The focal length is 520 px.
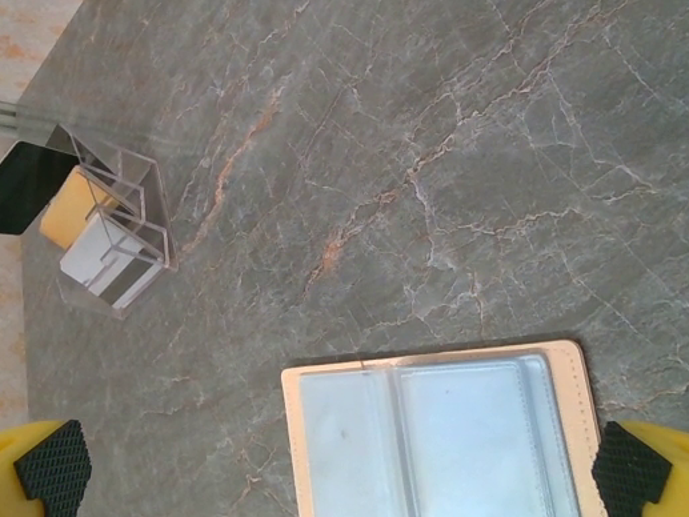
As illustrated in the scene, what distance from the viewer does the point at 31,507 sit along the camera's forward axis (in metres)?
0.078

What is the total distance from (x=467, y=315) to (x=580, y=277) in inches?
1.90

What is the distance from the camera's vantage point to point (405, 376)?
0.748 ft

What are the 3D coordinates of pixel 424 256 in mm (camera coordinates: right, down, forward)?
(35, -1, 230)

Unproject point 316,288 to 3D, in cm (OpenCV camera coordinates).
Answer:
(-1.5, 1.6, 27.8)

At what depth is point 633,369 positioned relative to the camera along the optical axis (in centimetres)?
17.2

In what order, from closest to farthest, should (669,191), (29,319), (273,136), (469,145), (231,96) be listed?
(669,191) < (469,145) < (273,136) < (231,96) < (29,319)

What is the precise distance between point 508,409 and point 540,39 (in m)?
0.141

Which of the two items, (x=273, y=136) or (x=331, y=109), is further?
(x=273, y=136)

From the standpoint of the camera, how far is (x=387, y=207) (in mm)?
245

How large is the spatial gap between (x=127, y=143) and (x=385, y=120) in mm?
288

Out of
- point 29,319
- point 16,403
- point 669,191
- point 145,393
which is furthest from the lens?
point 16,403

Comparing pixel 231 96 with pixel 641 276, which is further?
pixel 231 96

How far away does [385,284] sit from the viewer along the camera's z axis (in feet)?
0.804

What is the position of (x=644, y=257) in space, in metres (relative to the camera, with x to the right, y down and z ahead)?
(0.098, 0.000, 0.171)

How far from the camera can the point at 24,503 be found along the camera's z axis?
77mm

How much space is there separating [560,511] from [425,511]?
0.057m

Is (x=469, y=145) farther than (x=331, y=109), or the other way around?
(x=331, y=109)

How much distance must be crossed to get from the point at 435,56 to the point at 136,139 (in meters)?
0.296

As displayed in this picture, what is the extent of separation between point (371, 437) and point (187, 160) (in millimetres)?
238

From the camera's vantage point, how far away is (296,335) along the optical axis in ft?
0.947

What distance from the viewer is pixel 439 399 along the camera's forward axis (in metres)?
0.216

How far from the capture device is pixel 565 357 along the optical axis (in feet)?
0.609
